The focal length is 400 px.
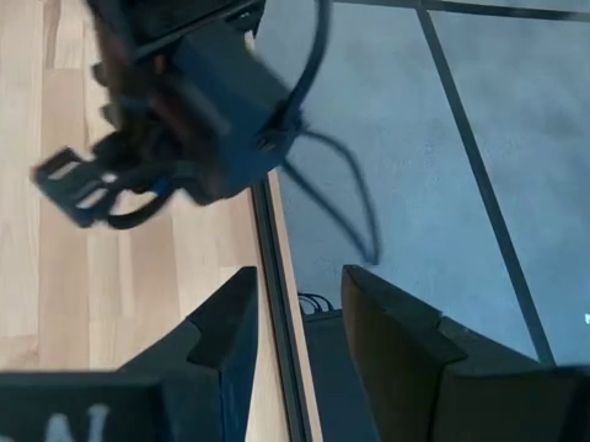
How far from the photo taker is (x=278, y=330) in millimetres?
446

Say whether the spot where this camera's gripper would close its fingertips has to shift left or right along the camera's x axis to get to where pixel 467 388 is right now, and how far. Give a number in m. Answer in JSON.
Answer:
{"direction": "right", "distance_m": 0.022}

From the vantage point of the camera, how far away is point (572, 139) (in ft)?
7.026

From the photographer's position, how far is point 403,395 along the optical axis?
7.2 cm

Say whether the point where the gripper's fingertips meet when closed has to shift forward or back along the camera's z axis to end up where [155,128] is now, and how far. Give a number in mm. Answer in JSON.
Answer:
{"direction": "forward", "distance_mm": 146}

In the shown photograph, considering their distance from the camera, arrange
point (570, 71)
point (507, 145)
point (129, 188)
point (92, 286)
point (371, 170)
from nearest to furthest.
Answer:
point (129, 188)
point (92, 286)
point (371, 170)
point (507, 145)
point (570, 71)

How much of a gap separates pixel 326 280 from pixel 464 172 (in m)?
0.864

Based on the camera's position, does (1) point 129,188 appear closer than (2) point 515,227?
Yes

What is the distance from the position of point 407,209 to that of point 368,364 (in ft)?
5.389

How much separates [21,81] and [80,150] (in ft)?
0.381

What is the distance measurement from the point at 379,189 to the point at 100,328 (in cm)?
139.6

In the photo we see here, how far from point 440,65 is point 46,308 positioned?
2.110m

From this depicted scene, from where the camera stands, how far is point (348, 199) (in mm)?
1595

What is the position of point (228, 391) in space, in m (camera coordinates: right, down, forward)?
(-0.011, 0.028, 0.064)

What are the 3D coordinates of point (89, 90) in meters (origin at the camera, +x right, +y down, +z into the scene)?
(-0.257, -0.164, 0.474)

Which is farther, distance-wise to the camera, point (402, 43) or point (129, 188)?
point (402, 43)

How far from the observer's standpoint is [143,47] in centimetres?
17.0

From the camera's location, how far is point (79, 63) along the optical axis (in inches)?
18.96

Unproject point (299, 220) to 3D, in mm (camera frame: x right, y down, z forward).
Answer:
(13, -2, 1497)

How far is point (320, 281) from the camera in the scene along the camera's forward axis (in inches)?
56.70

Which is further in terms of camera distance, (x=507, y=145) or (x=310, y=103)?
(x=507, y=145)

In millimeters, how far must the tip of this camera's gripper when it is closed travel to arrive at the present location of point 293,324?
352

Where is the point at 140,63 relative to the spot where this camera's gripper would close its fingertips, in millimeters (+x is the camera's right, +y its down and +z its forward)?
(-73, -92, 68)

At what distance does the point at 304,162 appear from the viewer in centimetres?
158.9

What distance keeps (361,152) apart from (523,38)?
1.395 meters

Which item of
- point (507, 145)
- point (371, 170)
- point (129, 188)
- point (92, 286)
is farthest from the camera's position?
point (507, 145)

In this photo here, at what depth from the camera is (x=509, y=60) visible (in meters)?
2.219
